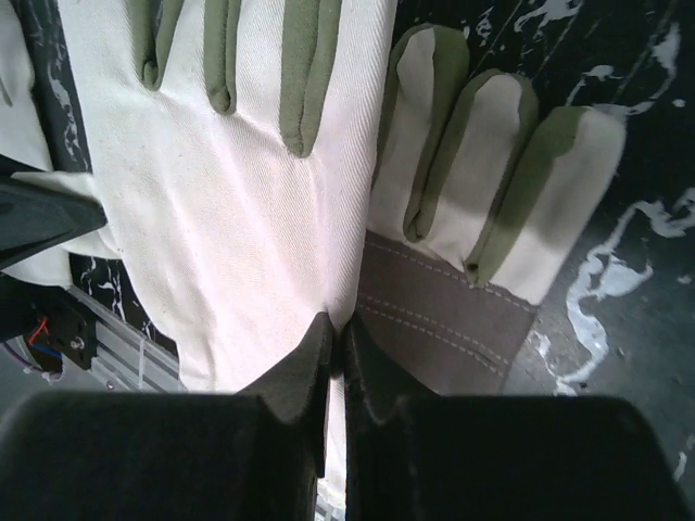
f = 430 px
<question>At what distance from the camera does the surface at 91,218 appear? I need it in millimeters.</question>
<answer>200 millimeters</answer>
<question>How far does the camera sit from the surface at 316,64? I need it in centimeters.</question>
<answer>13.9 centimeters</answer>
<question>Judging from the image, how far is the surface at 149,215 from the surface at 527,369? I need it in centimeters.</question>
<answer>19.7 centimeters</answer>
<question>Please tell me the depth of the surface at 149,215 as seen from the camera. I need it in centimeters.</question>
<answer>20.3 centimeters</answer>
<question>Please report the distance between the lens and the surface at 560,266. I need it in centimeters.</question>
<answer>18.5 centimeters</answer>
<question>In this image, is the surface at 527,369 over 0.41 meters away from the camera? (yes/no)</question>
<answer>No</answer>
